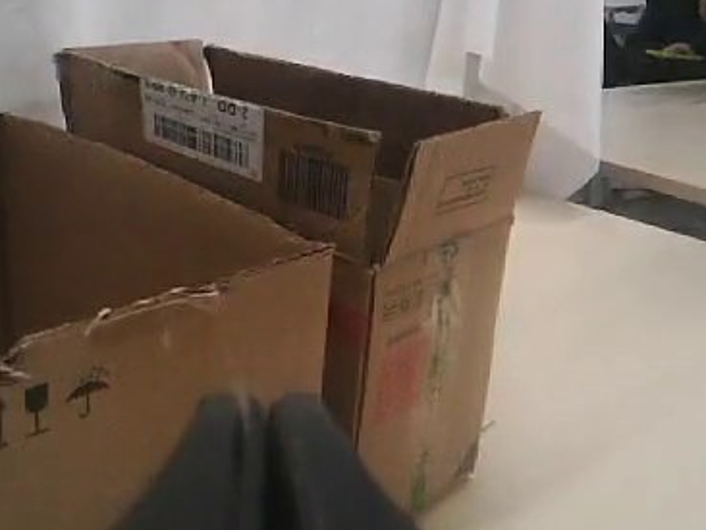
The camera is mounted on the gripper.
How much distance separates the camera from point (350,174) (cm)? Answer: 46.7 cm.
Can you tell me which is farther away, point (120,116) or point (676,307)? Answer: Point (676,307).
Depth estimate for point (161,226), please. (Unit: cm) Answer: 56.0 cm.
Tell me how far into the scene point (683,482) sits, measured from the camera. (Unit: cm) Answer: 66.3 cm.
